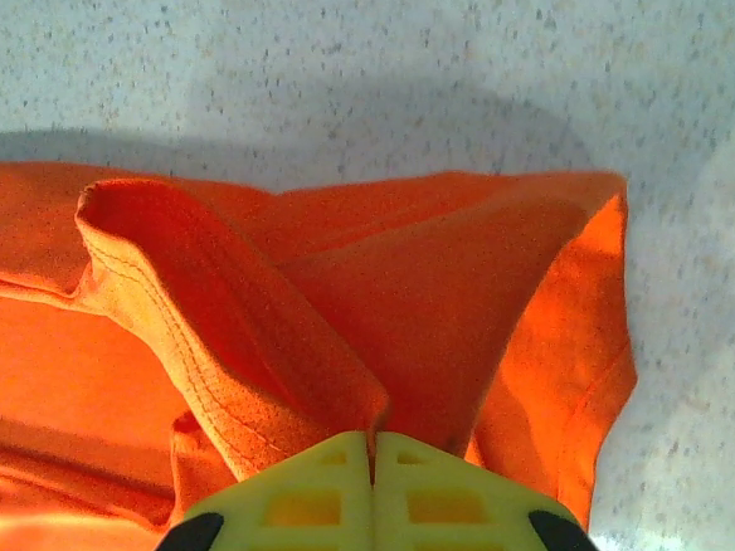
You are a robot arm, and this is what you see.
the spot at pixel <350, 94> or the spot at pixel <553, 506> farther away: The spot at pixel <350, 94>
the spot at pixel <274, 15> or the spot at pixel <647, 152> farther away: The spot at pixel <274, 15>
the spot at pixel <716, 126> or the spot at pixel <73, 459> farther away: The spot at pixel <73, 459>
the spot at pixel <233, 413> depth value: 12 cm
